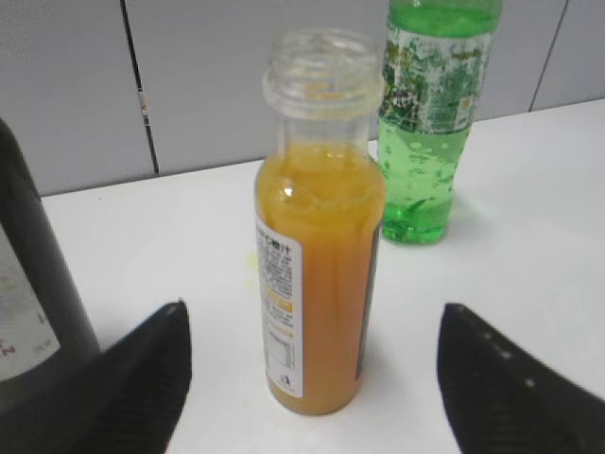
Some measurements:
[request] Give me the depth of the spot at <34, 130>. Roughly is fine. Reply in plain English.
[reply] In this image, the depth of the spot at <34, 130> is roughly 0.36 meters.
[request] Give me the depth of the spot at <180, 336>. Roughly is fine. Reply in plain English.
[reply] In this image, the depth of the spot at <180, 336> is roughly 0.11 meters.
[request] Give me the depth of the juice bottle at <319, 236>. Roughly is fine. Reply in plain English.
[reply] In this image, the depth of the juice bottle at <319, 236> is roughly 0.17 meters.
[request] Give me the depth of the spot at <404, 200>. Roughly is fine. Reply in plain English.
[reply] In this image, the depth of the spot at <404, 200> is roughly 0.31 meters.
[request] Give me the depth of the spot at <209, 30>. Roughly is fine. Reply in plain English.
[reply] In this image, the depth of the spot at <209, 30> is roughly 0.37 meters.
[request] Give me the depth of the spot at <283, 290>. Roughly is fine. Reply in plain English.
[reply] In this image, the depth of the spot at <283, 290> is roughly 0.19 meters.
[request] the depth at the spot at <400, 296>? Roughly is fine. Reply in plain English.
[reply] The spot at <400, 296> is at a depth of 0.29 meters.
